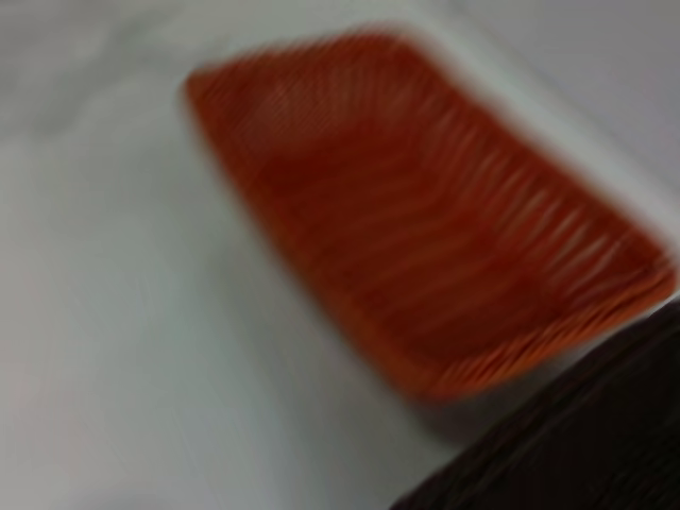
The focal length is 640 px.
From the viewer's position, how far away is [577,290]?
1.370 ft

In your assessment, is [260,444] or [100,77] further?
[100,77]

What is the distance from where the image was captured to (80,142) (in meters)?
0.475

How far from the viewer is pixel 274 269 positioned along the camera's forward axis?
421 millimetres

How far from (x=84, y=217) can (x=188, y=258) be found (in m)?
0.078

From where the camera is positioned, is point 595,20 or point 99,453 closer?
point 99,453

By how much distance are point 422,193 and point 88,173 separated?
24.0cm

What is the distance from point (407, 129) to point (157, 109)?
0.195 metres

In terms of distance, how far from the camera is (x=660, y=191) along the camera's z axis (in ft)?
1.700

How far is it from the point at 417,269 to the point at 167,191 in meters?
0.184

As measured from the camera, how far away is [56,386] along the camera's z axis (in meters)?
0.375

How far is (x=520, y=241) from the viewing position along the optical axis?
44.6cm

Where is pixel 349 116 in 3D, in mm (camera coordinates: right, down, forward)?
(1, -110, 504)

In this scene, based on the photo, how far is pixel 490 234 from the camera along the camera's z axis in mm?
457

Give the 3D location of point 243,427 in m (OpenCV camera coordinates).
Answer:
(-0.057, 0.095, 0.357)

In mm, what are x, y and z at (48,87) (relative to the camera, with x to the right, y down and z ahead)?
(-232, -131, 506)

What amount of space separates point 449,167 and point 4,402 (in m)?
0.328

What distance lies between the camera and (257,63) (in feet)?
1.489

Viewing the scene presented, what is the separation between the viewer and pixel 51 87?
0.506 metres

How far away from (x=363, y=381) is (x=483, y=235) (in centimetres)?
14.7

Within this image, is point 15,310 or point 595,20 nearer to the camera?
point 15,310
